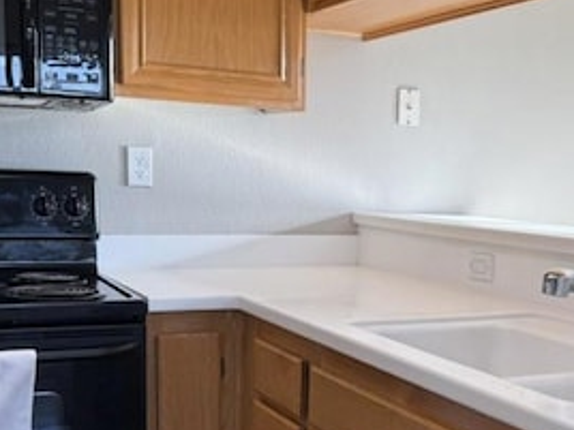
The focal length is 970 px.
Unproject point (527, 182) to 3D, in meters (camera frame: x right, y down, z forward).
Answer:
(0.79, -0.11, 3.15)

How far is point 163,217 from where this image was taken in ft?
9.23

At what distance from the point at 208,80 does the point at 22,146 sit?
0.52 meters

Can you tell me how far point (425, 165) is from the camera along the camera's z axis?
3.06 meters

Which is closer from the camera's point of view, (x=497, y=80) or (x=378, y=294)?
(x=378, y=294)

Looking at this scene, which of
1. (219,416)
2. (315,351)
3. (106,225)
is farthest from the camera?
(106,225)

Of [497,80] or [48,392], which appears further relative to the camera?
[497,80]

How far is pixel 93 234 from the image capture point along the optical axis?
8.80ft

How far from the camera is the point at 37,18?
7.69 ft

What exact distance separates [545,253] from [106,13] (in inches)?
45.6

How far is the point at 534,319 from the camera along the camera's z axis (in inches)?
80.4

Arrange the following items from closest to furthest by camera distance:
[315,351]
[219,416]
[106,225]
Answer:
1. [315,351]
2. [219,416]
3. [106,225]

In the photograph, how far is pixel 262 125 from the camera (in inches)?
114

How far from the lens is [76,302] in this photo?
7.10 feet

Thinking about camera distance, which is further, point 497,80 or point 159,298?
point 497,80

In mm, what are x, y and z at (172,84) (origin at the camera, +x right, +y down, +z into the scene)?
(-278, -321, 2539)

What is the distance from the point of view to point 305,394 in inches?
77.6

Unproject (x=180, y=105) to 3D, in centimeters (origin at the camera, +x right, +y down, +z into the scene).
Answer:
(-29, -30, 281)

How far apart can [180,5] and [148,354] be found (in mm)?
885

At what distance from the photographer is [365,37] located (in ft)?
9.74

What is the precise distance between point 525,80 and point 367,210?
2.23 feet

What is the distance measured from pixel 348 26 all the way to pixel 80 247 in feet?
3.17

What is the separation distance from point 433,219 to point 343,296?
534 millimetres
